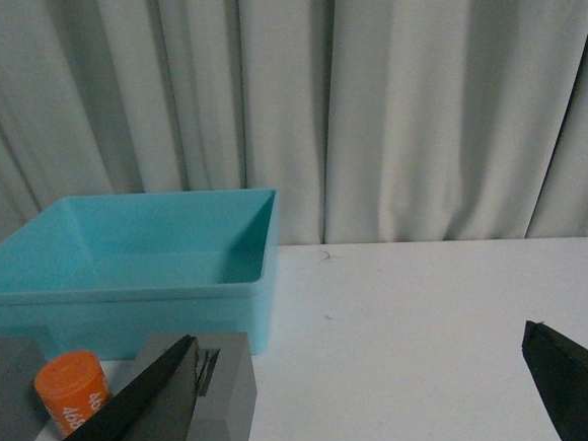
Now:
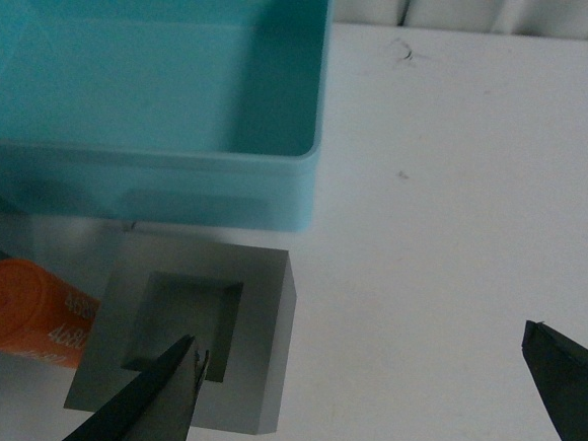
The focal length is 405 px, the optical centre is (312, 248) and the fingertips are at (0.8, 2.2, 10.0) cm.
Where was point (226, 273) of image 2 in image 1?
[209, 344]
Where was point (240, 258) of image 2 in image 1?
[218, 337]
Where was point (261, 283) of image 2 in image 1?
[230, 349]
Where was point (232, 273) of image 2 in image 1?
[213, 344]
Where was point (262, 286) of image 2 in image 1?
[231, 350]
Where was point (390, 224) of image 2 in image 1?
[322, 344]
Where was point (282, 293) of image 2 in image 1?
[242, 354]
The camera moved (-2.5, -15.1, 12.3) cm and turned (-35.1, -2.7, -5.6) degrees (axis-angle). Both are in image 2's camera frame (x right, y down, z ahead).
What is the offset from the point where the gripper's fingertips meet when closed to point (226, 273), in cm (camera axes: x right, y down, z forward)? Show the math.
Same point in image 1: (209, 344)
Lens distortion: small
With the camera's turn undone = (209, 344) rotated by (35.1, 2.7, 5.6) degrees = (228, 76)
Disparity in y = 76 - 273 = -197 px
Pixels from centre = 76 - 248 = -172 px
Depth = (focal length * move down - pixels from centre * move ahead) / disparity = (405 * (-15.1) - (-172) * 12.3) / (-197) = (-6115.5 - (-2115.6)) / (-197) = -3999.9 / (-197) = 20.3 cm
Right of the camera = (x - centre x) * depth / focal length = (226 - 312) * 20.3 / 405 = -4.3 cm
Down from the camera = (y - centre y) * depth / focal length = (273 - 248) * 20.3 / 405 = 1.3 cm
From the fingertips = (right, down, depth) - fingertips = (-4.3, 1.3, 20.3) - (0.8, 2.2, 10.0) = (-5.1, -0.9, 10.3) cm
Would the fingertips close on that exact spot? no
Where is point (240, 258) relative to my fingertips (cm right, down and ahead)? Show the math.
Same point in image 1: (218, 337)
Lens distortion: small
With the camera's turn undone = (218, 337) rotated by (35.1, 2.7, 5.6) degrees = (237, 70)
Disparity in y = 70 - 258 = -188 px
Pixels from centre = 70 - 248 = -178 px
Depth = (focal length * move down - pixels from centre * move ahead) / disparity = (405 * (-15.1) - (-178) * 12.3) / (-188) = (-6115.5 - (-2189.4)) / (-188) = -3926.1 / (-188) = 20.9 cm
Right of the camera = (x - centre x) * depth / focal length = (240 - 312) * 20.9 / 405 = -3.7 cm
Down from the camera = (y - centre y) * depth / focal length = (258 - 248) * 20.9 / 405 = 0.5 cm
From the fingertips = (right, down, depth) - fingertips = (-3.7, 0.5, 20.9) - (0.8, 2.2, 10.0) = (-4.5, -1.7, 10.9) cm
Would the fingertips close on that exact spot? no
